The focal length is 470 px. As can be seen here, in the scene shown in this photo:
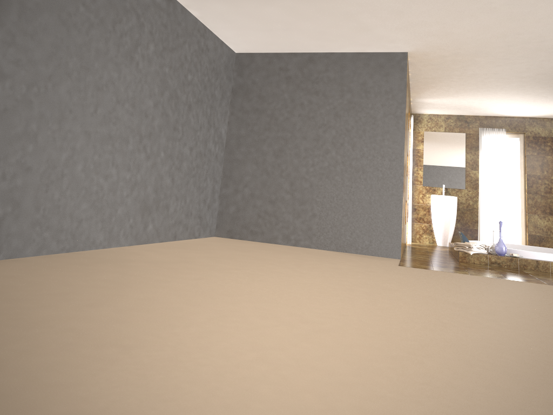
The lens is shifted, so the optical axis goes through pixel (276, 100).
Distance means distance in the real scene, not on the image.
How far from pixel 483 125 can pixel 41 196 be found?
8.06m

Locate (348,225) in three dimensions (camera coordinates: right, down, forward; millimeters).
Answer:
(860, 1500, 5606)

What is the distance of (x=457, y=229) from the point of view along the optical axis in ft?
28.6

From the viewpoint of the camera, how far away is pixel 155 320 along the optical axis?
1915mm

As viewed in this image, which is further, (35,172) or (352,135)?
(352,135)

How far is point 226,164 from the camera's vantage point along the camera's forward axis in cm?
623

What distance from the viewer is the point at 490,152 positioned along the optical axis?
8.83 meters

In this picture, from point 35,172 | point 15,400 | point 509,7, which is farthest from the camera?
point 509,7

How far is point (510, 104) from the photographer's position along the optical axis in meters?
8.00

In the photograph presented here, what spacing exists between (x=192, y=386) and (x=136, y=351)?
33 centimetres

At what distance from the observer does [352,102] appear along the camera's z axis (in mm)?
5934

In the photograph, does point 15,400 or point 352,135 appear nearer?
point 15,400

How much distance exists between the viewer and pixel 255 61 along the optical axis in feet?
21.2

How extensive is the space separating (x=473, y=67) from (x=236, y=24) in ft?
10.6

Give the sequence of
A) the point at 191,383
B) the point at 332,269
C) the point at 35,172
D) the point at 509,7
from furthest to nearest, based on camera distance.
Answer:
1. the point at 509,7
2. the point at 332,269
3. the point at 35,172
4. the point at 191,383

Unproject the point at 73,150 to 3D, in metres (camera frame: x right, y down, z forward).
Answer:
(-1.54, 0.38, 3.54)

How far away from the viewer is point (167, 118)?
483cm

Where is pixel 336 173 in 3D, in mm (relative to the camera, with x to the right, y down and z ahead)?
(740, 906, 5785)

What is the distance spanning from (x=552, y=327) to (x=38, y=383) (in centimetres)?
250

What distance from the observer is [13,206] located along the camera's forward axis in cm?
302

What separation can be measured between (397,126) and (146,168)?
301 cm

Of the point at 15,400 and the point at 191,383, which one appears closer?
the point at 15,400

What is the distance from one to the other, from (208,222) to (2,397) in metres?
4.80
